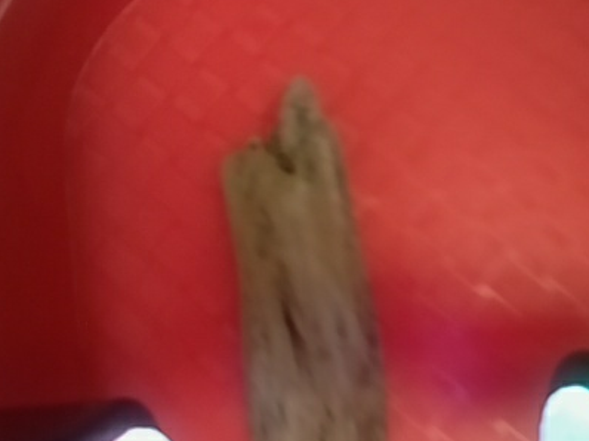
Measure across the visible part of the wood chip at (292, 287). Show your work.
Physical span ≈ 1.9 cm
Edge pixels: (240, 293), (367, 279)
Span in the image = √((367 - 240)² + (293 - 279)²) = 128 px
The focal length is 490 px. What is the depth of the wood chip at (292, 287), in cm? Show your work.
Depth = focal length × physical span / span in the image = 490 × 1.9 / 128 = 7.3 cm
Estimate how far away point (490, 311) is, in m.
0.084
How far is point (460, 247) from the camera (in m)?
0.085
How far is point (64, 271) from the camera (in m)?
0.081
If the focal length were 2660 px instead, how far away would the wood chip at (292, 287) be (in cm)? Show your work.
Depth = focal length × physical span / span in the image = 2660 × 1.9 / 128 = 39.5 cm
